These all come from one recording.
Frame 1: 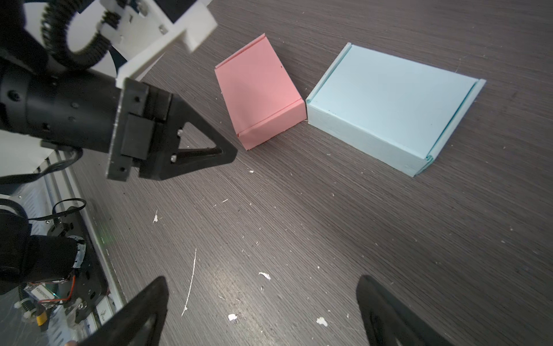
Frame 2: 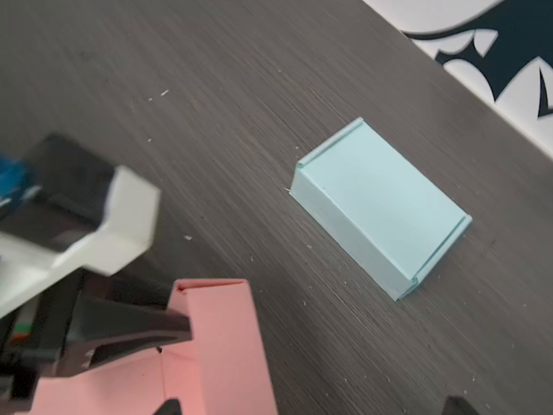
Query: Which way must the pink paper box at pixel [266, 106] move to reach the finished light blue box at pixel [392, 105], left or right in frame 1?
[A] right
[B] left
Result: A
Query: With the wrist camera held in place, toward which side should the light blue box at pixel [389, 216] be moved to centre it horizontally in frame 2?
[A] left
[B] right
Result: A
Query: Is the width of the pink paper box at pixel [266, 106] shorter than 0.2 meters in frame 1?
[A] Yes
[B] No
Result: A
